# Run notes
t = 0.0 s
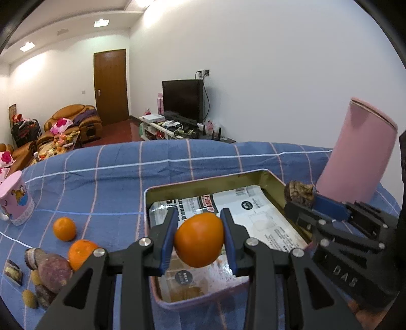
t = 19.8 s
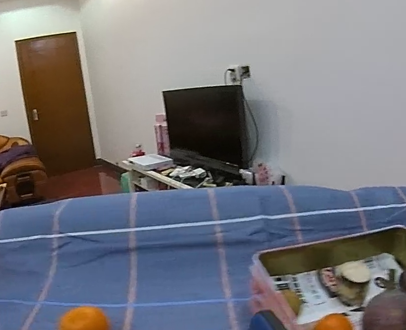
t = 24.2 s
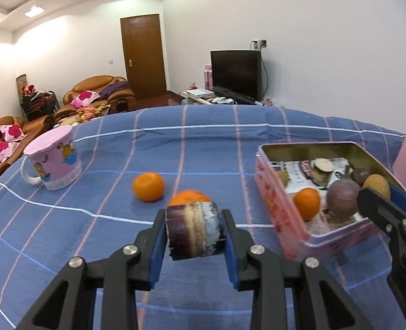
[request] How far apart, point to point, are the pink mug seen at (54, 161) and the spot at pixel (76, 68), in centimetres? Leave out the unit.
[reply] 419.9
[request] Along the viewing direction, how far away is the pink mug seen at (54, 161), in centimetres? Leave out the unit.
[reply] 22.2
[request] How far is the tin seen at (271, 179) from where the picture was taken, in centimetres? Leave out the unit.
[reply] 18.8
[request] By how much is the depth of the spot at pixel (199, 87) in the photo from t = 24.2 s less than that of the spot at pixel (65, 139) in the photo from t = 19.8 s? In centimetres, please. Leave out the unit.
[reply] 130.1
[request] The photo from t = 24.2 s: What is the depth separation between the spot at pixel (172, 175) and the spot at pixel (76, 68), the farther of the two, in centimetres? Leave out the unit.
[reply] 263.6
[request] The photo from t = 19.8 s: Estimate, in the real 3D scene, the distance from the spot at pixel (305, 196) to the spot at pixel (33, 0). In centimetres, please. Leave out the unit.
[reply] 473.1
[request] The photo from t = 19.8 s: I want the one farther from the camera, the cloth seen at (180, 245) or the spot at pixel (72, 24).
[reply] spot at pixel (72, 24)
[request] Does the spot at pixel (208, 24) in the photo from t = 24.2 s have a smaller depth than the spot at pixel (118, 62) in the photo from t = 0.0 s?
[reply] Yep
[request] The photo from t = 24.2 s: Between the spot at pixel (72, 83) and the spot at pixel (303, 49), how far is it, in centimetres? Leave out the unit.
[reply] 418.9
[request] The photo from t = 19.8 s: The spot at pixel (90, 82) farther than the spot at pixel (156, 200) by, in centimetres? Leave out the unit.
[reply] 374.7
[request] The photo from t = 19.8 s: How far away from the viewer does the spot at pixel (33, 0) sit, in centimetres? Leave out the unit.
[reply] 351.6
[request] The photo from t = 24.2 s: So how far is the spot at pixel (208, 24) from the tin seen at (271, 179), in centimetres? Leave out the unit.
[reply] 255.8
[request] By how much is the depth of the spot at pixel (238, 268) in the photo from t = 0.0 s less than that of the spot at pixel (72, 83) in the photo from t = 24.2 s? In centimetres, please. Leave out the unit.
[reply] 294.4
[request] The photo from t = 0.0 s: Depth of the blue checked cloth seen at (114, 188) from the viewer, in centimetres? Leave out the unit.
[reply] 24.5
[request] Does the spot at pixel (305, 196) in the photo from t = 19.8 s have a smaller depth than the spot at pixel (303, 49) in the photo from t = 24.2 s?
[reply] Yep
